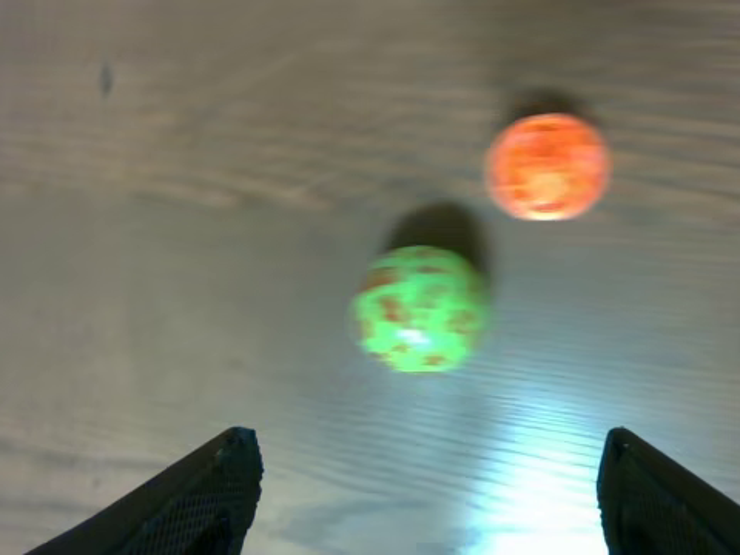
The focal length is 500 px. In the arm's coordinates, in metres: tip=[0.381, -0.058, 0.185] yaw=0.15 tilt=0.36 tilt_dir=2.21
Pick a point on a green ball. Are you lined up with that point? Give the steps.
Green ball: pixel (421, 306)
Where the gripper would land: (472, 305)
Error right in the image: about -0.022 m
Error up in the image: about 0.002 m
Image right, in the arm's axes = (cos(yaw), sin(yaw)) = (cos(0.15), sin(0.15)) = (0.989, 0.149)
Image up, in the arm's axes = (-sin(yaw), cos(yaw)) = (-0.149, 0.989)
Move = error right * image right + error up * image up = -0.022 * (0.989, 0.149) + 0.002 * (-0.149, 0.989) = (-0.022, -0.001) m
Target = tip + move = (0.381, -0.058) + (-0.022, -0.001) = (0.359, -0.059) m
Length of the move = sqrt((-0.022)^2 + (-0.001)^2) = 0.022 m
Lined up (within 0.02 m)? 0.022 >= 0.02, so no
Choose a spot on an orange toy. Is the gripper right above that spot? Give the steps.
Orange toy: pixel (548, 156)
Where the gripper would land: (472, 305)
Error right in the image: about 0.034 m
Error up in the image: about 0.072 m
Image right, in the arm's axes = (cos(yaw), sin(yaw)) = (cos(0.15), sin(0.15)) = (0.989, 0.149)
Image up, in the arm's axes = (-sin(yaw), cos(yaw)) = (-0.149, 0.989)
Move = error right * image right + error up * image up = 0.034 * (0.989, 0.149) + 0.072 * (-0.149, 0.989) = (0.023, 0.076) m
Target = tip + move = (0.381, -0.058) + (0.023, 0.076) = (0.404, 0.018) m
Length of the move = sqrt(0.023^2 + 0.076^2) = 0.079 m
Lined up (within 0.02 m)? 0.079 >= 0.02, so no
